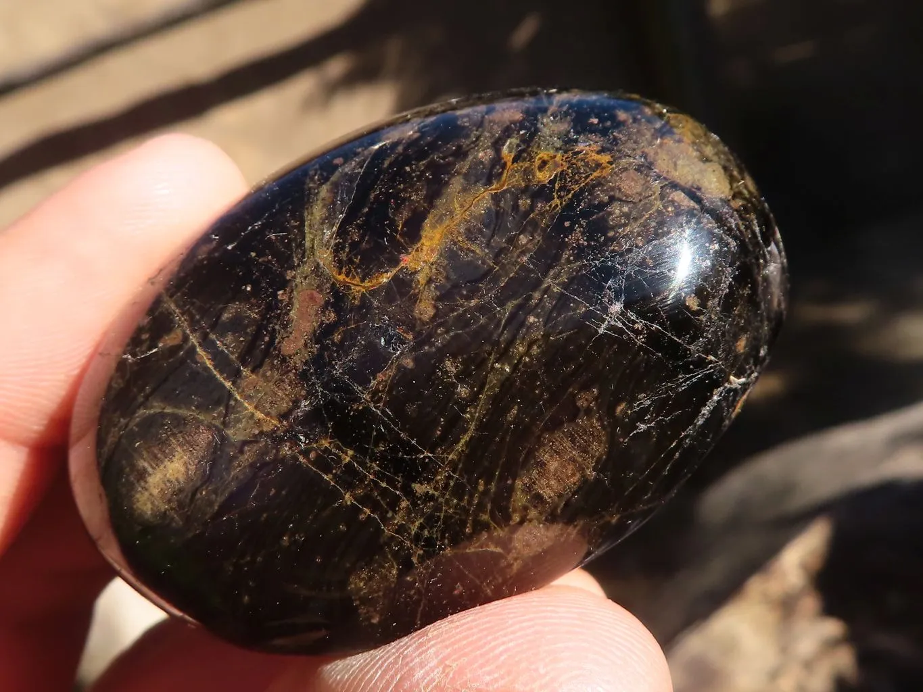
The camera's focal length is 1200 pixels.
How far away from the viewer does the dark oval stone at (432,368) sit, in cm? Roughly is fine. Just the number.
10
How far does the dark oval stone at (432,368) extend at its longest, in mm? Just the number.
60
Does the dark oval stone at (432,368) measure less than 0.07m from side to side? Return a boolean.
True
